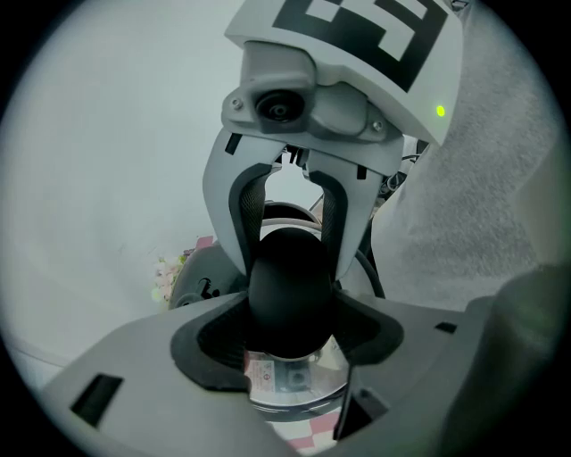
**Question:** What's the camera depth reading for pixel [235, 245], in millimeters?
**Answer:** ~109 mm.

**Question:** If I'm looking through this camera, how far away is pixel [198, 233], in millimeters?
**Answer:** ~561 mm.

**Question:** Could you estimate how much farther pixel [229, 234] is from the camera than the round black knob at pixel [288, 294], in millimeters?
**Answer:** ~26 mm.

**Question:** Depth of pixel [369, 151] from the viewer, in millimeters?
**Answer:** ~75 mm.

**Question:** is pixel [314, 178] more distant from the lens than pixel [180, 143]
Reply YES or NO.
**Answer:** NO.

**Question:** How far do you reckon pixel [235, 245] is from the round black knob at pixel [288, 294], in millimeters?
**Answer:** ~60 mm.

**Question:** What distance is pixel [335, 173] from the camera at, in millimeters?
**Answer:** ~87 mm.

